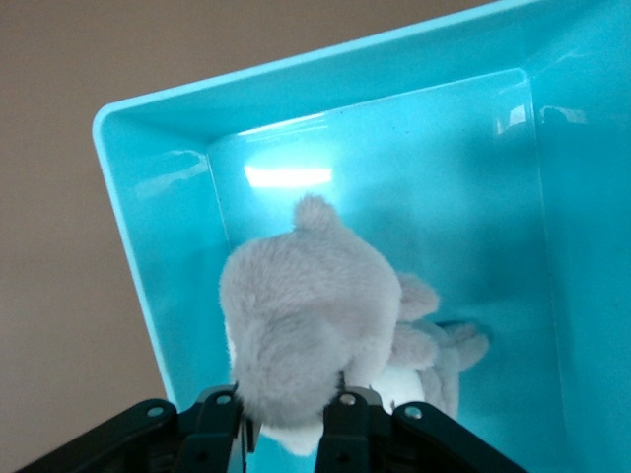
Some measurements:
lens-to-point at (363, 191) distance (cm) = 26.7
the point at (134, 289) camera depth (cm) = 30.8
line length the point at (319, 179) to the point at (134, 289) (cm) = 17.5
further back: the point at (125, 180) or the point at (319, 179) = point at (319, 179)
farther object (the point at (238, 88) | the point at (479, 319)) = point at (479, 319)
